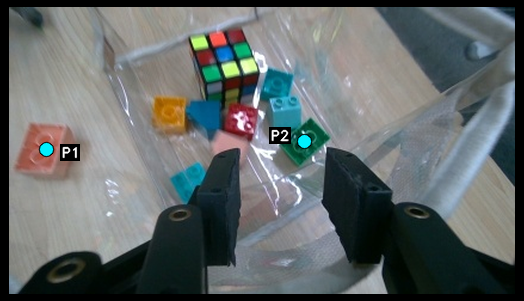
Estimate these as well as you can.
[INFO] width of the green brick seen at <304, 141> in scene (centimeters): 3.0
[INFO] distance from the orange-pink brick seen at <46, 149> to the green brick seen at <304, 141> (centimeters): 24.1
